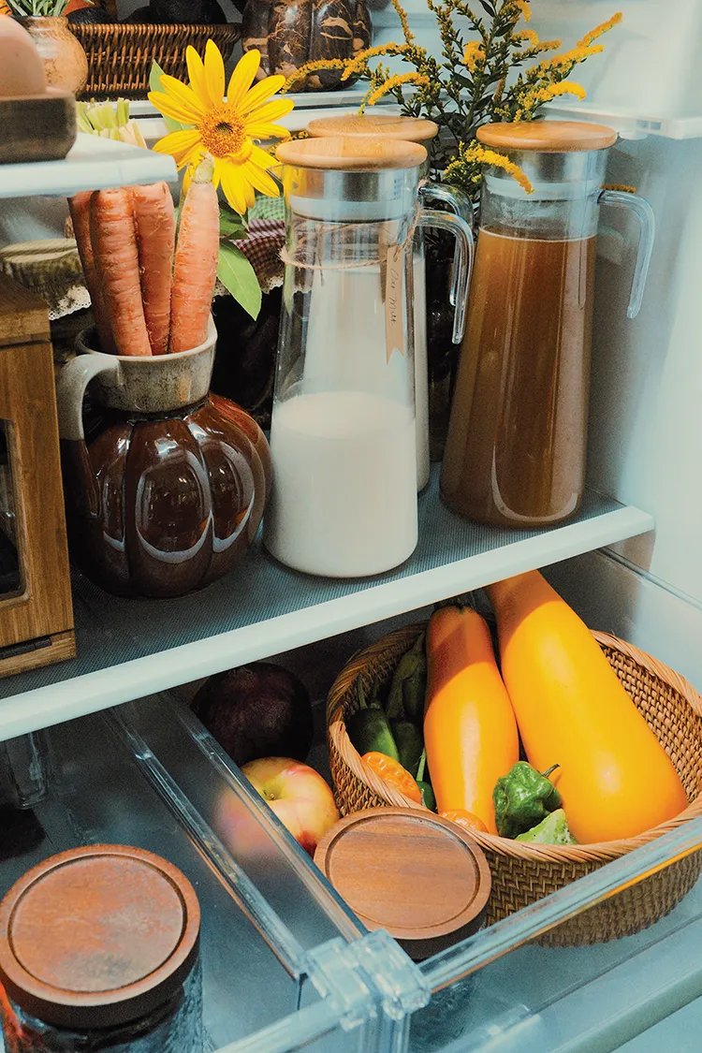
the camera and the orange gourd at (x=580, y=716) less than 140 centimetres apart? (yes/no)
yes
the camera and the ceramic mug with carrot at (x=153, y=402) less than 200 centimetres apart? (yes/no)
yes
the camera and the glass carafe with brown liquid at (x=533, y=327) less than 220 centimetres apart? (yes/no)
yes
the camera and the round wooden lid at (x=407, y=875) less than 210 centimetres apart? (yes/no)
yes
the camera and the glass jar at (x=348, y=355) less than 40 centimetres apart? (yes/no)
no
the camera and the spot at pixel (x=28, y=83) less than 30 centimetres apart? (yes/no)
no
